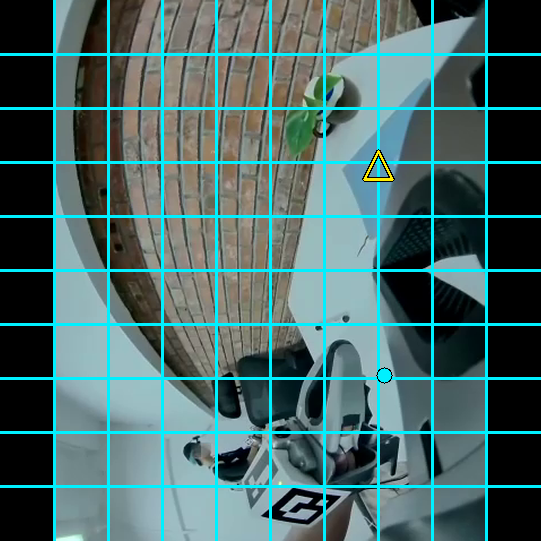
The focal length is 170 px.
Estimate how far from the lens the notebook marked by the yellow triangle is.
21.8 cm.
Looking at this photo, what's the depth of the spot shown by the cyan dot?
23.7 cm.
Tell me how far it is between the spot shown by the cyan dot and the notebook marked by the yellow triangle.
36.3 cm.
